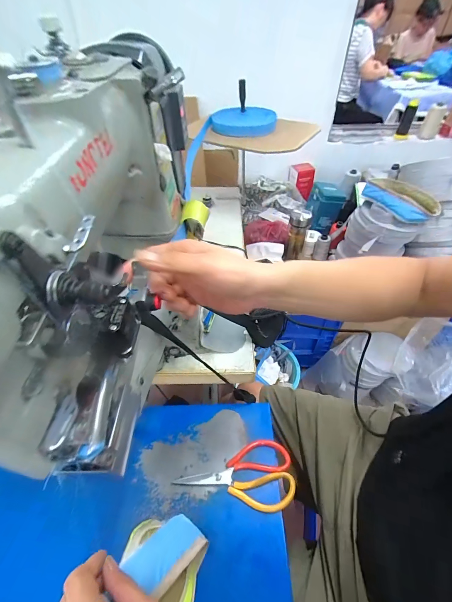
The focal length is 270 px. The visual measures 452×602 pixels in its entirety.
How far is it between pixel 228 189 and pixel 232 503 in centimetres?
91.1

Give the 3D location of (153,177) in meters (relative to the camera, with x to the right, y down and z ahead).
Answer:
(-0.087, -0.146, 0.338)

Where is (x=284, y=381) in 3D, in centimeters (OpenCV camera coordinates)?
(23.0, 32.2, 104.7)

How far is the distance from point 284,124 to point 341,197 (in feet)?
1.33

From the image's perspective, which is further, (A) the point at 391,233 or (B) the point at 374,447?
(A) the point at 391,233

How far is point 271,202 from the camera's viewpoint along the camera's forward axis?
4.131 feet

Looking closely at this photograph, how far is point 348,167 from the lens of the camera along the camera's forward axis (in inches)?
53.44

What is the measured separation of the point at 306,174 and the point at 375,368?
2.744 ft

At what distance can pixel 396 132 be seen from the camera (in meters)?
1.27

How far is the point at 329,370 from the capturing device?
109.4cm

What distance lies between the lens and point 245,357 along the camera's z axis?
0.52 metres

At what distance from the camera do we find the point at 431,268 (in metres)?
0.32

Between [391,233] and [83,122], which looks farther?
[391,233]

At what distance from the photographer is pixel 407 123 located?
1.26 meters

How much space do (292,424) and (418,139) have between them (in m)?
1.43

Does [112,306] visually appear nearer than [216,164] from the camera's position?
Yes

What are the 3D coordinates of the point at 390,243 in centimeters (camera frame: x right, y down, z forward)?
(50.1, -16.9, 84.5)

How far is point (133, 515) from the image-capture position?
0.41m

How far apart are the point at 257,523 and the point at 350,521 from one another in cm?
14.8

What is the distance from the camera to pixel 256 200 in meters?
1.27

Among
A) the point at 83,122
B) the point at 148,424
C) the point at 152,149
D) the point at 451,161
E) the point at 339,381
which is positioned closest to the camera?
the point at 83,122

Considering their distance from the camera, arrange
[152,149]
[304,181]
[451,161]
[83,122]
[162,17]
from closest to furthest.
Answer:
[83,122] < [152,149] < [162,17] < [451,161] < [304,181]

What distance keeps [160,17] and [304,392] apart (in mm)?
1029
